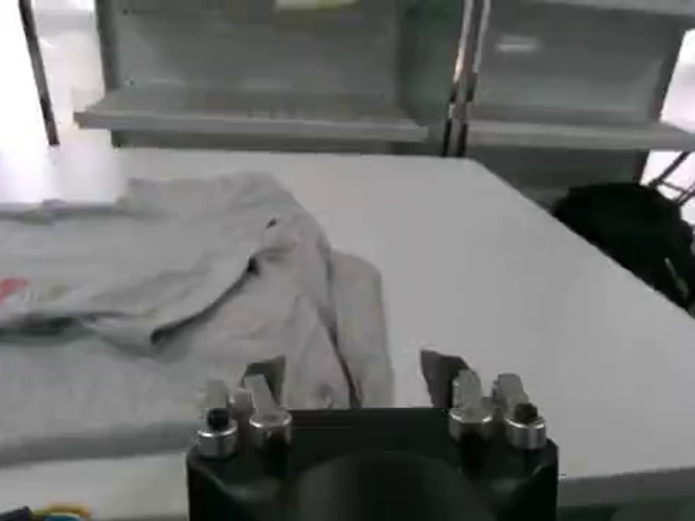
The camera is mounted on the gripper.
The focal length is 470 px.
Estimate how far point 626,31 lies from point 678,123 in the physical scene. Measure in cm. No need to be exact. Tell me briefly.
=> About 44 cm, straight-line.
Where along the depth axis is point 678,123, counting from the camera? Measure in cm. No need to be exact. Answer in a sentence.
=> I'd say 179 cm.
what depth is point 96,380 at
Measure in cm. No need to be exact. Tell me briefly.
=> Looks like 26 cm.
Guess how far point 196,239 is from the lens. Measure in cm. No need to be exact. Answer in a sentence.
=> It's 43 cm away.
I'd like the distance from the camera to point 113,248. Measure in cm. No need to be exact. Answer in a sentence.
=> The camera is 41 cm from point 113,248.
